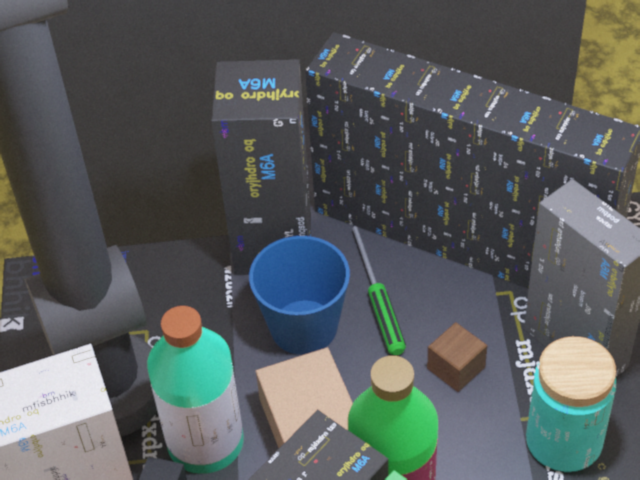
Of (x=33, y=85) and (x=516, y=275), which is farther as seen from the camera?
(x=516, y=275)

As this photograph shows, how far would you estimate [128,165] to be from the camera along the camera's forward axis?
1.634 meters

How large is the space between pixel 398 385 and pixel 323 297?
302 millimetres

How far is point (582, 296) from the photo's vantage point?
1.102 m

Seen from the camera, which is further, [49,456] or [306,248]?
[306,248]

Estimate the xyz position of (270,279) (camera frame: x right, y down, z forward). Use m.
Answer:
(-0.044, 0.035, 1.201)

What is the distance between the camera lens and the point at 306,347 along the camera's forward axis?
3.902 ft

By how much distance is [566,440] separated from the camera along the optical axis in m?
1.072

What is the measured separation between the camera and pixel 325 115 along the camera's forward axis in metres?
1.196

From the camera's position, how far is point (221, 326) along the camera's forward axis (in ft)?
4.024

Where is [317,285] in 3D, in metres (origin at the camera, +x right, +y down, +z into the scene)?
(-0.002, 0.041, 1.220)

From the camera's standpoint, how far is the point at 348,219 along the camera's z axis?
1.292 metres

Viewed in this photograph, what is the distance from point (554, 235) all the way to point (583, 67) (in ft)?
4.565

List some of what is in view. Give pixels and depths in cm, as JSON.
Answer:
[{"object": "jar", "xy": [571, 403], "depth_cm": 103.6}]

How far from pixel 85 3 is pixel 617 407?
2.310ft

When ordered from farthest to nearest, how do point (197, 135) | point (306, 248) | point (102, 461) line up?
point (197, 135) → point (306, 248) → point (102, 461)

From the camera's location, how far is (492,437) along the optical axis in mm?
1139

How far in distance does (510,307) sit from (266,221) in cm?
23.7
